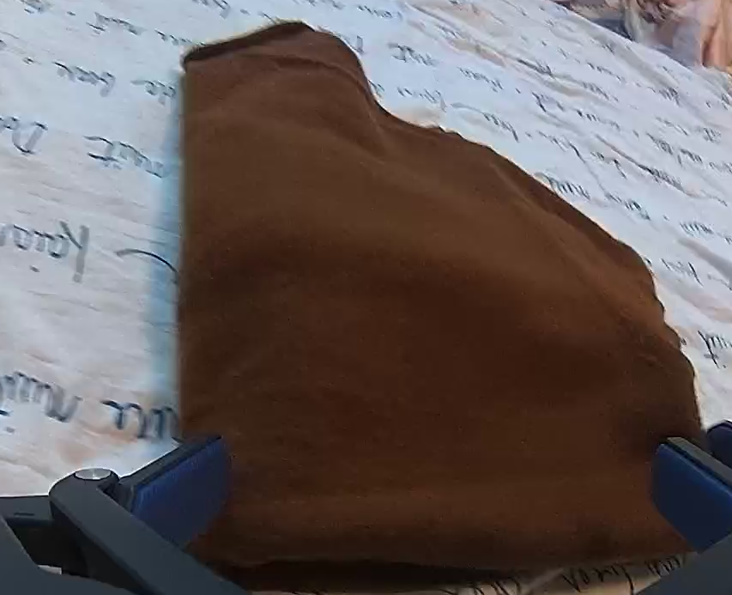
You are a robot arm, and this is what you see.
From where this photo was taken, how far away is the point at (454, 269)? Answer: about 0.229 meters
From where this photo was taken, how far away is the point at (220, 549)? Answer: about 0.151 meters
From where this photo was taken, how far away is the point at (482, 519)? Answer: about 0.172 meters
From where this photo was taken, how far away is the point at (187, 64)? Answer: about 0.320 meters
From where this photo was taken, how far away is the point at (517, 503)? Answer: about 0.182 meters
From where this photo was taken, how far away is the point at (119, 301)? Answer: about 0.220 meters
